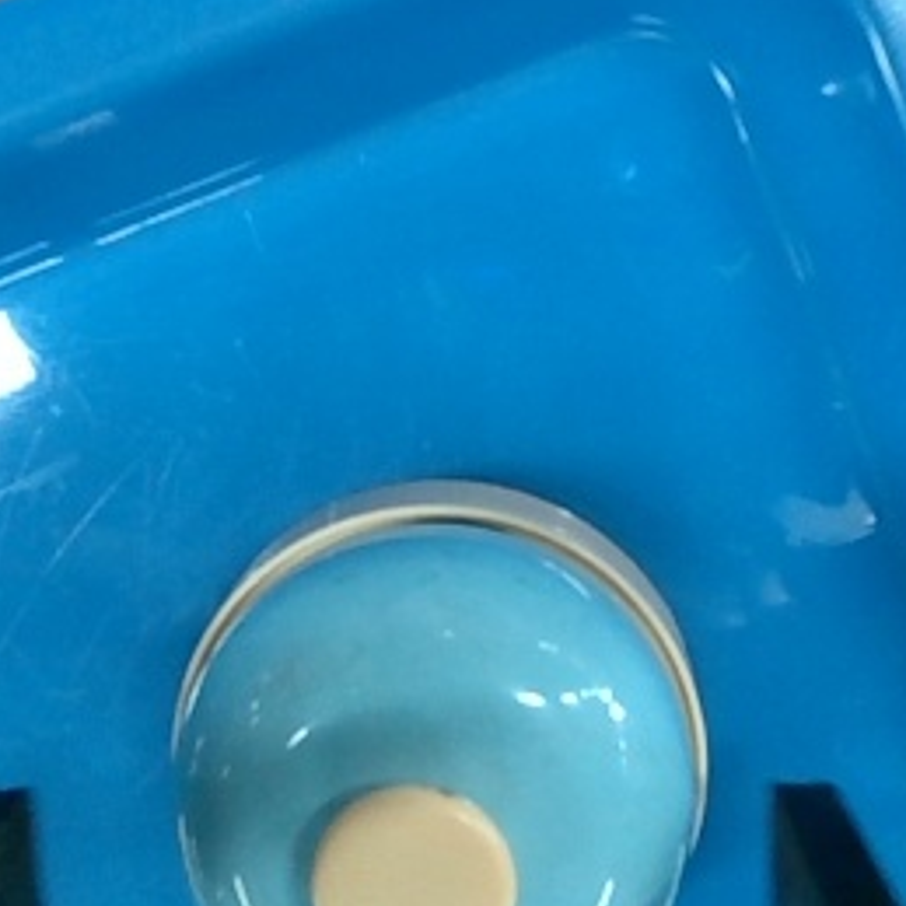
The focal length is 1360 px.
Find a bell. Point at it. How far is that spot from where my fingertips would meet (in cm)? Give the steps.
Where the fingertips would meet: at (401, 819), depth ≈ 16.4 cm
Bell: at (442, 834), depth ≈ 13.2 cm
Ahead = object depth − fingertip depth = 13.2 − 16.4 = -3.2 cm
Right of the fingertips ≈ 0.6 cm
Down from the fingertips ≈ -1.0 cm
Total distance = √(ahead² + right² + down²) = √((-3.2)² + 0.6² + (-1.0)²) = 3.4 cm
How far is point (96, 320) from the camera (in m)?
0.17
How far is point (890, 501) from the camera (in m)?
0.17
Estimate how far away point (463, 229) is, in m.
0.17
